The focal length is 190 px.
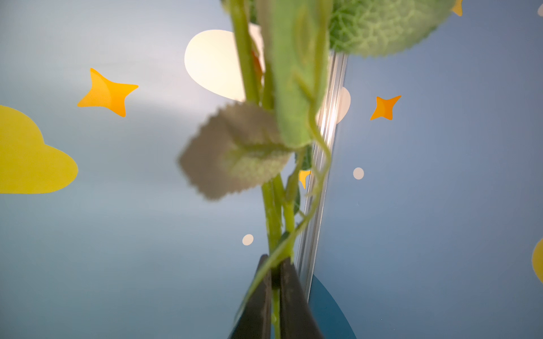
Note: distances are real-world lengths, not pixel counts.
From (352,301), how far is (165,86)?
0.524 metres

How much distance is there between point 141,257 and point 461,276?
491mm

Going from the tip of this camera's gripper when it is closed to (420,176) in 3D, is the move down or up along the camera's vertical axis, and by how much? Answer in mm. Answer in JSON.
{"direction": "up", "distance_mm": 27}

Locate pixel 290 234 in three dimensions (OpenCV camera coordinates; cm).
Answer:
(0.9, 3.2, 8.7)

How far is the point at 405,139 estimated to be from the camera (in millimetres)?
326

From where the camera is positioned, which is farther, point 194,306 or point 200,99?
point 194,306

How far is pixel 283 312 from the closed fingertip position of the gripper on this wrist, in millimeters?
33

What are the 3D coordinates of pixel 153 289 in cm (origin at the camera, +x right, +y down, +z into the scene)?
(-21.8, 22.3, 35.2)

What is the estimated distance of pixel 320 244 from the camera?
19.01 inches

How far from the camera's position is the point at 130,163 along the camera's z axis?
1.014 feet

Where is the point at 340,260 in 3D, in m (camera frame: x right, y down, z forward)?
(0.157, 0.212, 0.430)

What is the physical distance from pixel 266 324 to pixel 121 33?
388 millimetres

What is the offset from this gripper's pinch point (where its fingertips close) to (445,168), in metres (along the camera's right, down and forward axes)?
(0.250, -0.039, 0.177)

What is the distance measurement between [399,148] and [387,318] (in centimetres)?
27.9

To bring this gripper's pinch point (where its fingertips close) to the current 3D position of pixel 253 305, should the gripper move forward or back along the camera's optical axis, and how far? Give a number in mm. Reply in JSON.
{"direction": "back", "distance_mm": 28}

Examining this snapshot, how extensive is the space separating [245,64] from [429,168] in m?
0.343

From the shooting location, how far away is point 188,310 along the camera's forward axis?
383 mm

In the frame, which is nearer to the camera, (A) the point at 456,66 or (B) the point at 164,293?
(A) the point at 456,66

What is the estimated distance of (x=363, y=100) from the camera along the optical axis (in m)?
0.408

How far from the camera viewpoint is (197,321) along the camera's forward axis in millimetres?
392

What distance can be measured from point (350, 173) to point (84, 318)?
1.771 ft

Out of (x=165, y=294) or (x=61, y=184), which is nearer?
(x=61, y=184)

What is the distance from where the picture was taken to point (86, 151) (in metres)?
0.281

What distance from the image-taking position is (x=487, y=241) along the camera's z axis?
0.237 meters

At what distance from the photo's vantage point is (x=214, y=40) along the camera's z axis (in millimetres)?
349
